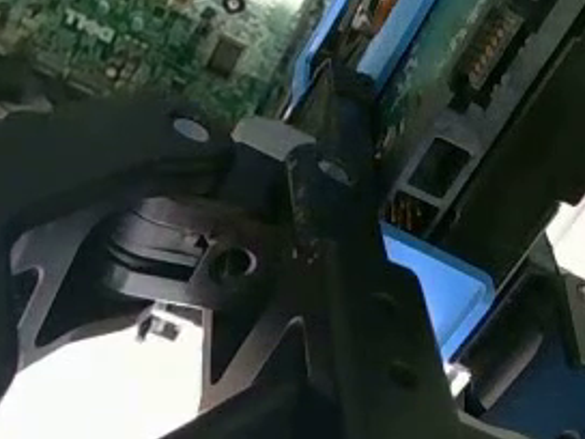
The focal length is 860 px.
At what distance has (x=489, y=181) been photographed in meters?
0.127

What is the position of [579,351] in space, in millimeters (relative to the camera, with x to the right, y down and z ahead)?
(39, 18, 112)

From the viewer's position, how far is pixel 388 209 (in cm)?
13.2

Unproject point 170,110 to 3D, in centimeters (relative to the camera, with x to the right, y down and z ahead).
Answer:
(-1.6, -1.5, 11.7)

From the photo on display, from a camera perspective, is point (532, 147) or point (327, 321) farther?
point (532, 147)

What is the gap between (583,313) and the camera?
4.81 inches

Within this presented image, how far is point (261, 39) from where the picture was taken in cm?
44.7

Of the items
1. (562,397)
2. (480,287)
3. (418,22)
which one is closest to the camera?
(562,397)

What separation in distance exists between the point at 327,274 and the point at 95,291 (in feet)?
0.104

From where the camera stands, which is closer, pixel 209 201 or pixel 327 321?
pixel 327 321

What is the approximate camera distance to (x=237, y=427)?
0.081m

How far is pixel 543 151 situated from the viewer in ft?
0.407

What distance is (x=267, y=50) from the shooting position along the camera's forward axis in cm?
45.1

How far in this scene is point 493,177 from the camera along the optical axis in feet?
0.417

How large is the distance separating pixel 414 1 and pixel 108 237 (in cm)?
7.6

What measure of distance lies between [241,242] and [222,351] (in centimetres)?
1.5

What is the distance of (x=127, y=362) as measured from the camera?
58.4 cm

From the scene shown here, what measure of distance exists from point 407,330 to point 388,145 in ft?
0.178

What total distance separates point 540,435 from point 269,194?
4.9 cm

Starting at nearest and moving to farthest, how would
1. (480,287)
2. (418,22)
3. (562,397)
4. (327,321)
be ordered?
(327,321) < (562,397) < (480,287) < (418,22)

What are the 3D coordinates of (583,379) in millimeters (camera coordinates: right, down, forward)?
(37, 20, 106)

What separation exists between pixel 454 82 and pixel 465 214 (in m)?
0.020
